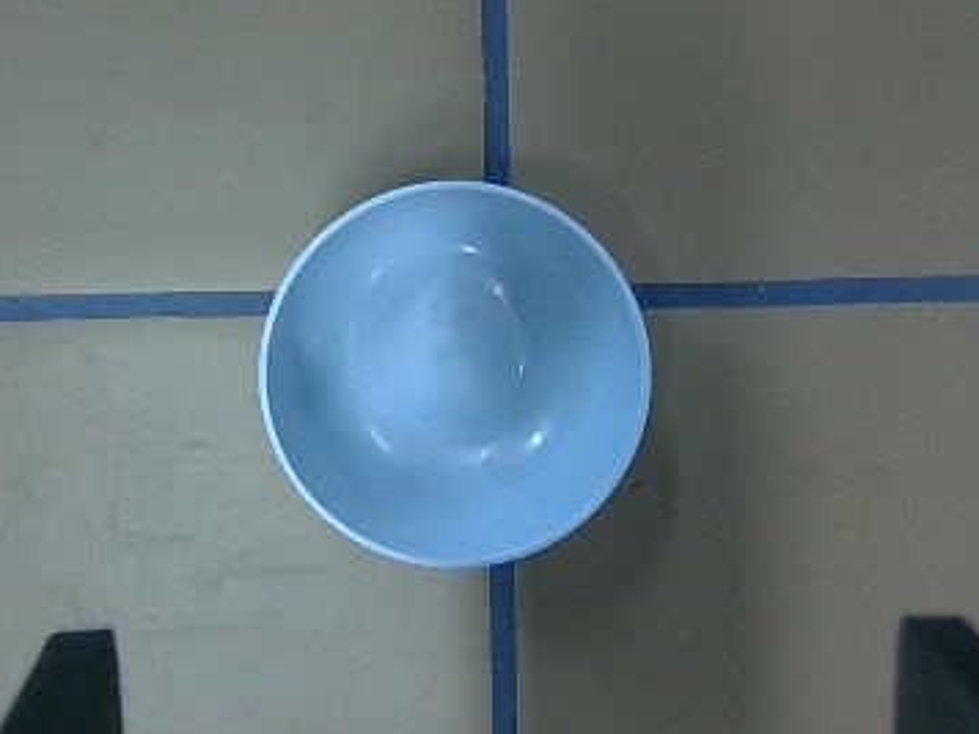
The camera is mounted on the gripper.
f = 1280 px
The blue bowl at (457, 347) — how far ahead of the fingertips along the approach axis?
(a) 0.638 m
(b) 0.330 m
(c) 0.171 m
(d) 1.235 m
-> (b)
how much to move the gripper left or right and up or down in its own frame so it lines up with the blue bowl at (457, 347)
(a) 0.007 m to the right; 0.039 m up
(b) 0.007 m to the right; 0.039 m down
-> (b)
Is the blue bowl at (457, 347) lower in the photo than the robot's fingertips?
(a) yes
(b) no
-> (b)
